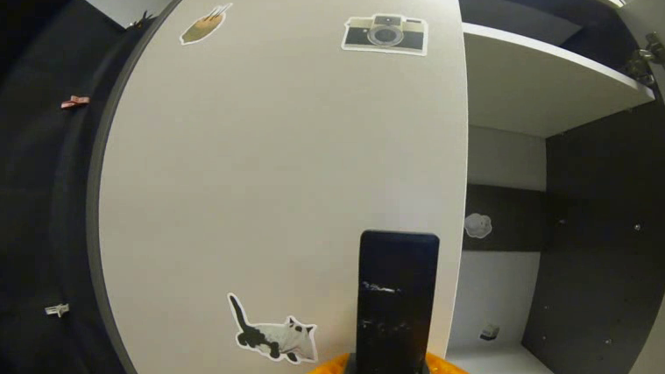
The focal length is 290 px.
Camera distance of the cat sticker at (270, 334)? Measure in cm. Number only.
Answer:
13.9
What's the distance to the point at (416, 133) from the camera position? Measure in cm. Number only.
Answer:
13.6
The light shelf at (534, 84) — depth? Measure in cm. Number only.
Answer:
22.8
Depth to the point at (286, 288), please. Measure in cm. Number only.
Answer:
14.0
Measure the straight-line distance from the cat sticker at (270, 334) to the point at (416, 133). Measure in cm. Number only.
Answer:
15.0
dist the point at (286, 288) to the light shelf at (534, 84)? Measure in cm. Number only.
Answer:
32.1
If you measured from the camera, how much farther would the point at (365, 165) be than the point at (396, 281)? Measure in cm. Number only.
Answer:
4.0
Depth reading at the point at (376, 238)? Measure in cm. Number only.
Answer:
10.2
